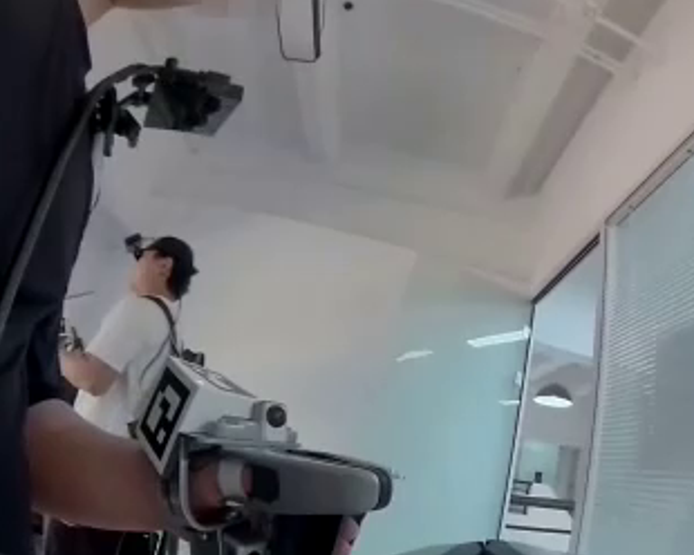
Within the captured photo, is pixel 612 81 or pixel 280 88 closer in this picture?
pixel 612 81

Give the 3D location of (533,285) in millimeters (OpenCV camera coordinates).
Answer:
(1105, 2, 1876)

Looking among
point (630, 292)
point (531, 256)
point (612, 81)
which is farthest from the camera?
point (531, 256)

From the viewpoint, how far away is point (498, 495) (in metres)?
1.423

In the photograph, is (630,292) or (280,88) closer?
(630,292)

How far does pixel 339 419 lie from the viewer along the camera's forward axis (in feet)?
5.455

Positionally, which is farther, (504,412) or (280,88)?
(280,88)

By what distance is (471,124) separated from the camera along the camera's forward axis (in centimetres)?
209.6

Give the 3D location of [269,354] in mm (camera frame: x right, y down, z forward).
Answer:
(-421, 393, 1885)

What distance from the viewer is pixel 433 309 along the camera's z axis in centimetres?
186.0

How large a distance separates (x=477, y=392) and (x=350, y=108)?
1990 mm

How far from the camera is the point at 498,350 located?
1.742m

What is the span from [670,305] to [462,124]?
180.2 centimetres

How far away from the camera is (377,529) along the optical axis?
139.4cm

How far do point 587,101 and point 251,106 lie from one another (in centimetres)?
217.3

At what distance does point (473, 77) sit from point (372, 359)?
5.544 ft

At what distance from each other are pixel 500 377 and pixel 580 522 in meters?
1.028

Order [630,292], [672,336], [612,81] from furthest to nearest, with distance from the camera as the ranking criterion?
[612,81], [630,292], [672,336]

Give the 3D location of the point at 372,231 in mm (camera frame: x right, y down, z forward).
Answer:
(159, -296, 2308)

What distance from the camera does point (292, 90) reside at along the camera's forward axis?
2360mm

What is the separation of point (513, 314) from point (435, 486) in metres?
1.089

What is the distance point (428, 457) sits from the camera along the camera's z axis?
60.23 inches

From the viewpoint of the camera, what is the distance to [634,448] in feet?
1.996
